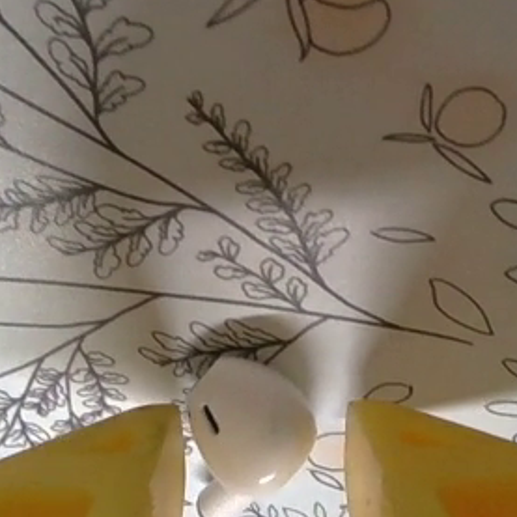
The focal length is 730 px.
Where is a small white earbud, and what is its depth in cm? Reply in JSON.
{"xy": [252, 419], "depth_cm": 8.7}
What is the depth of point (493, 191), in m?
0.077
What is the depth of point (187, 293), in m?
0.087
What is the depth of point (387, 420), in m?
0.083
